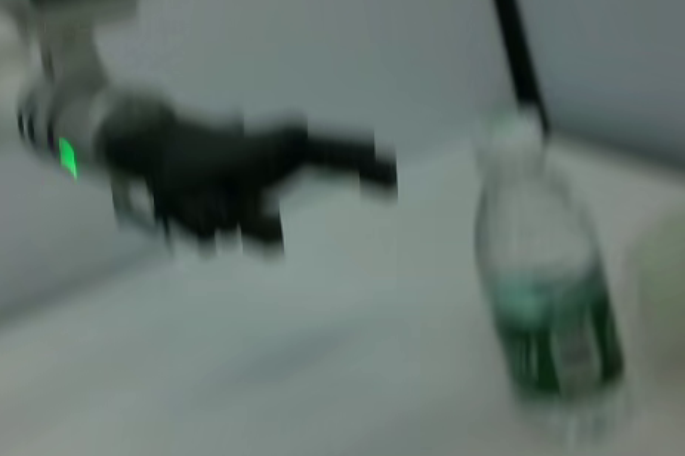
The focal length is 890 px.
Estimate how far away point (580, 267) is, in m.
0.419
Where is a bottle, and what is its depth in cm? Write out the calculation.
Pixel: (536, 242)
Opposite edges: (501, 123), (588, 442)
Size in pixels = √((588 - 501)² + (442 - 123)²) = 331 px
Actual size ≈ 15.8 cm
Distance = focal length · actual size / size in pixels = 890 · 15.8 / 331 = 42.5 cm
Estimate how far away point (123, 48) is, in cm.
81.5
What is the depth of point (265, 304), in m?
0.651
